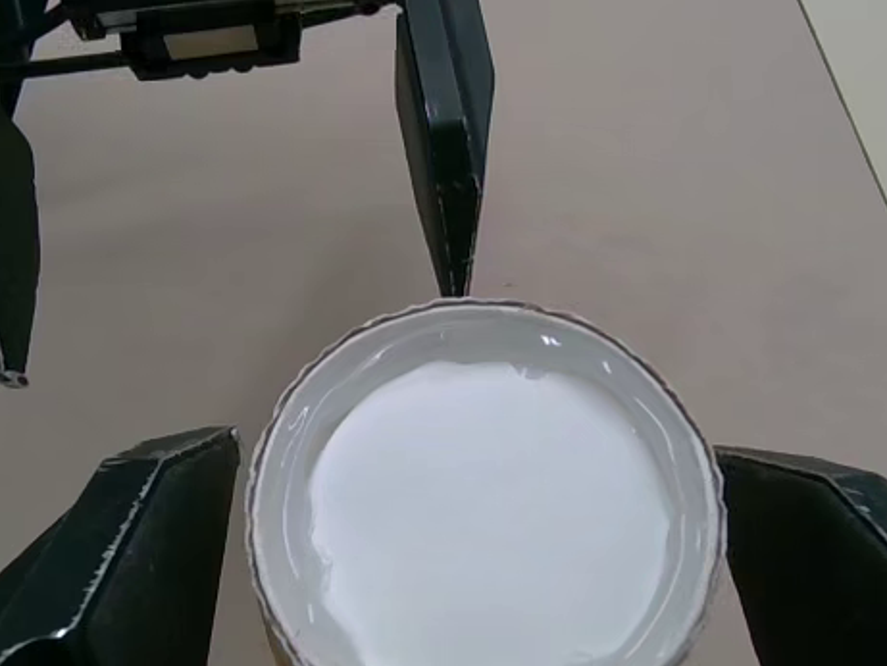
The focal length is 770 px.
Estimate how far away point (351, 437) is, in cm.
9.4
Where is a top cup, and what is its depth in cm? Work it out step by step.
Location: (485, 514)
Opposite edges: (262, 437), (695, 632)
Span in pixels = √((695 - 262)² + (632 - 437)²) = 475 px
Real span ≈ 5.4 cm
Distance from the camera = focal length · real span / span in pixels = 770 · 5.4 / 475 = 8.8 cm
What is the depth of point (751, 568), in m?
0.09
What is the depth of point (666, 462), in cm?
9.3
